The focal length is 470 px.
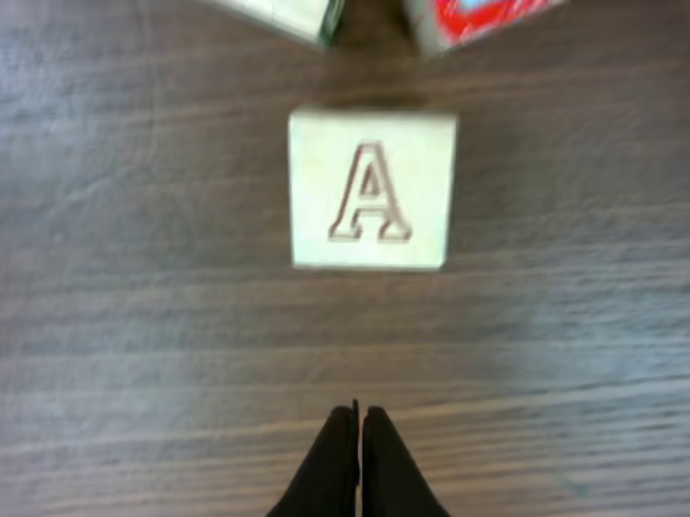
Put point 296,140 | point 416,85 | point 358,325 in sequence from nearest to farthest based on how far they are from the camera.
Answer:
point 296,140, point 416,85, point 358,325

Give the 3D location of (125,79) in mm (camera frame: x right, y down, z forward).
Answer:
(-51, -42, 109)

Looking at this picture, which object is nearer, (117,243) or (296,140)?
(296,140)

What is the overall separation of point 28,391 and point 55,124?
0.271ft

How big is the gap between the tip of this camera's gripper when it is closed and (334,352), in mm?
41

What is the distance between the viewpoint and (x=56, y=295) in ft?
0.428

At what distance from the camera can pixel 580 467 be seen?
148 mm

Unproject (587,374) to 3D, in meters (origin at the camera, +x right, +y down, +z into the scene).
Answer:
(0.071, 0.034, 0.134)

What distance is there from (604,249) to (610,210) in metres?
0.011

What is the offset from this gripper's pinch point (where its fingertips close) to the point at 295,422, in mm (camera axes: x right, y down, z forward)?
(-18, 16, 49)

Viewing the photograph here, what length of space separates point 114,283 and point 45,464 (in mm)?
74

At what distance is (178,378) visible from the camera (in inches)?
5.49

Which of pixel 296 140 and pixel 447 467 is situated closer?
pixel 296 140

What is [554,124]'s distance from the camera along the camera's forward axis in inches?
4.31

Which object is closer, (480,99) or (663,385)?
(480,99)

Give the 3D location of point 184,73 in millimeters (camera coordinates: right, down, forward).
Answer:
(-37, -43, 108)

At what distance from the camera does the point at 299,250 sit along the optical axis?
0.092 metres

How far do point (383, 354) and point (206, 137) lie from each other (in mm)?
75

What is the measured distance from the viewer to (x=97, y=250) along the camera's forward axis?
0.125 m

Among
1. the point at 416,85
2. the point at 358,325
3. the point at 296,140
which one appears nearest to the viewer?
the point at 296,140

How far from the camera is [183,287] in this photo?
12.8 centimetres

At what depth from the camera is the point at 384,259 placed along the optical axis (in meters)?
0.092

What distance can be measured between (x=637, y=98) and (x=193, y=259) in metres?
0.117

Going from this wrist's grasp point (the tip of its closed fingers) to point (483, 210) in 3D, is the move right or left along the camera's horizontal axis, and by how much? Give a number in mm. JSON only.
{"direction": "right", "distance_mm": 33}

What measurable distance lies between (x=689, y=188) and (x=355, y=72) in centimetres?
8.8

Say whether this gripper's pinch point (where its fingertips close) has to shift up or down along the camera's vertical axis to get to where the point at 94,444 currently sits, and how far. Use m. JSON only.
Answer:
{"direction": "down", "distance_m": 0.025}

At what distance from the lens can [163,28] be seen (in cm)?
10.5
